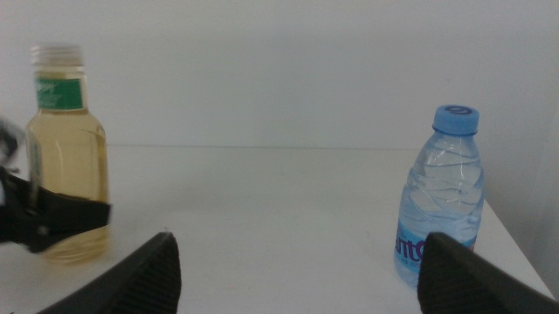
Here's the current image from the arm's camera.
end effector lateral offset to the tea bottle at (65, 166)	Left: 193 mm.
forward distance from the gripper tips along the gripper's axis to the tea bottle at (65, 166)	220 mm.
